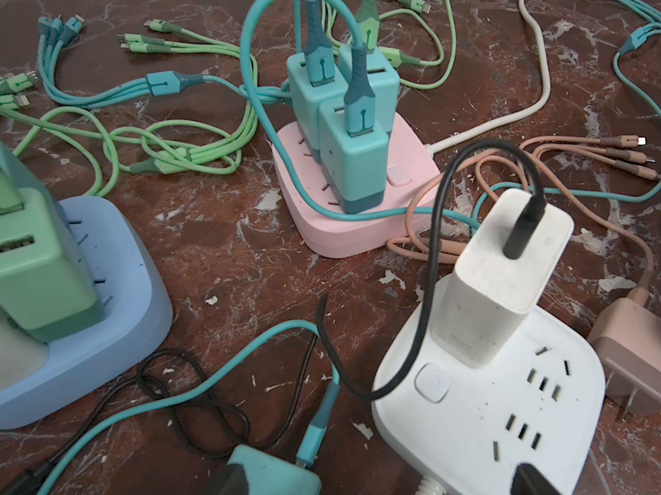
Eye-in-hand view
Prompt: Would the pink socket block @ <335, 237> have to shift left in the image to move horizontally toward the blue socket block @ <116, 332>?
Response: yes

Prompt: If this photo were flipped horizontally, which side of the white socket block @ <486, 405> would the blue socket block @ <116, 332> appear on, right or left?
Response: right

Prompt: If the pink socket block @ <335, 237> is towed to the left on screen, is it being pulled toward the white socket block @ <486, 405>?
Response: no

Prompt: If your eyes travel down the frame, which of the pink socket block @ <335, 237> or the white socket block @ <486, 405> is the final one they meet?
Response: the white socket block

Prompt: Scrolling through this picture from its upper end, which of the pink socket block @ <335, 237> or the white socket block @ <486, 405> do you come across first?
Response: the pink socket block

